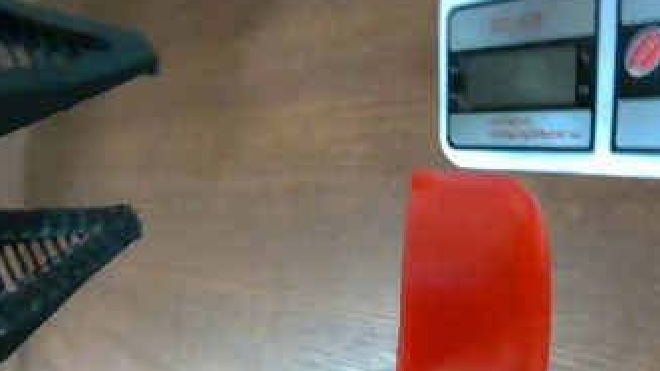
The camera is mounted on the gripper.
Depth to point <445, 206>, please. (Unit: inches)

About 4.4 inches.

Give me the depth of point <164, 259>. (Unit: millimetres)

About 525 millimetres.

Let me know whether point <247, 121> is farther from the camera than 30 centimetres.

yes

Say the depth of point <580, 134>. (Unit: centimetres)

Its depth is about 21.5 centimetres.

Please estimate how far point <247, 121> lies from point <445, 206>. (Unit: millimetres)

The distance is about 332 millimetres.

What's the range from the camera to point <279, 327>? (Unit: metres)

That's 0.386 metres.

